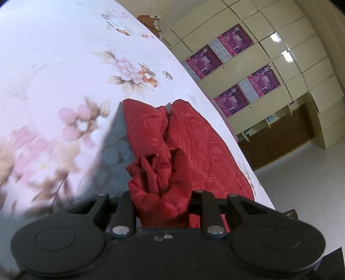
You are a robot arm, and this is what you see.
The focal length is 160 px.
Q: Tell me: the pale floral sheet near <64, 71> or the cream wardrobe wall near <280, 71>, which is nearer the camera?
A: pale floral sheet
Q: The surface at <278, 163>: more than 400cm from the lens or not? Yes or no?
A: no
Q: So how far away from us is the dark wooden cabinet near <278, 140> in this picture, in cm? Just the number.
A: 273.8
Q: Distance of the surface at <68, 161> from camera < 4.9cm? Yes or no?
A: no
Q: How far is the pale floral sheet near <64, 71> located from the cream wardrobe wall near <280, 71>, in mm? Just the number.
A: 2656
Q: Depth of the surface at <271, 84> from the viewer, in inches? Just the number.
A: 76.9
